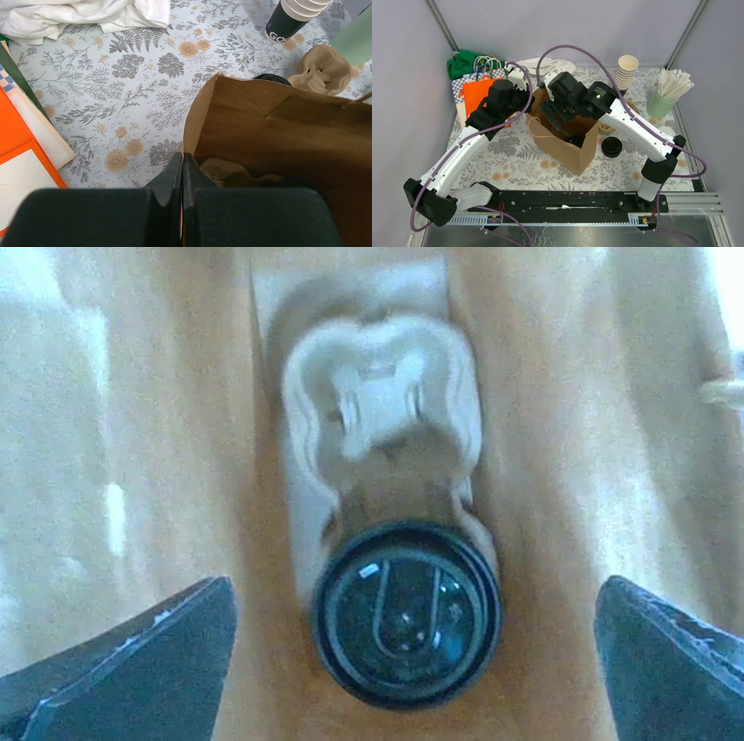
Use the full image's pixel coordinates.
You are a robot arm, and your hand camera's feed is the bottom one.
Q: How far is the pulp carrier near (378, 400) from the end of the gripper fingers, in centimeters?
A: 22.5 cm.
